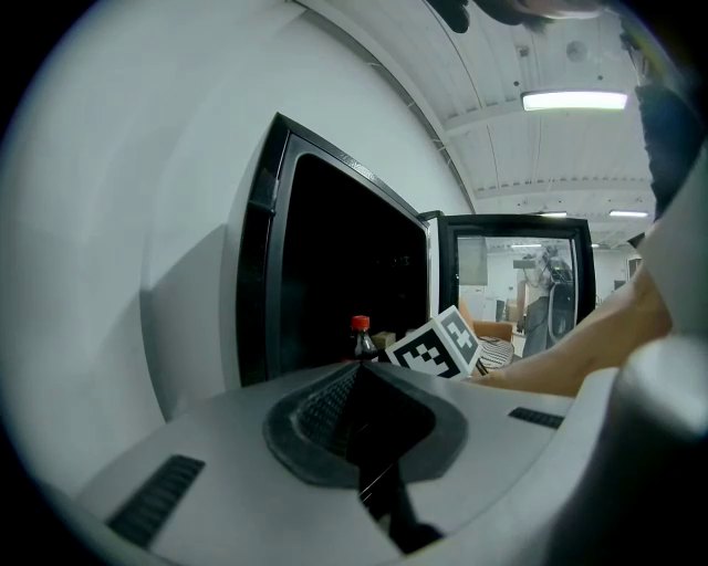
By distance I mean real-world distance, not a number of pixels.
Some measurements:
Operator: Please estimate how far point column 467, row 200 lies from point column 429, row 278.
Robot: The estimated distance from point column 429, row 278 to point column 467, row 200 is 146.2 inches.
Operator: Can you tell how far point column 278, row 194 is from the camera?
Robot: The estimated depth of point column 278, row 194 from the camera is 4.9 inches.
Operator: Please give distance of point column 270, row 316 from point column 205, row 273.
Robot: The distance separating point column 270, row 316 and point column 205, row 273 is roughly 14.5 inches.
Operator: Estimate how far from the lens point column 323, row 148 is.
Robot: The distance between the lens and point column 323, row 148 is 6.2 inches.
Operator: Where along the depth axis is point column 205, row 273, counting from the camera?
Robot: The distance from the camera to point column 205, row 273 is 12.8 inches.
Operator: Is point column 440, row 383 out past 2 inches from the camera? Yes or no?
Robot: Yes.
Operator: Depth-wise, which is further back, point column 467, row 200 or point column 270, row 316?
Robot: Between point column 467, row 200 and point column 270, row 316, the object deeper in the scene is point column 467, row 200.
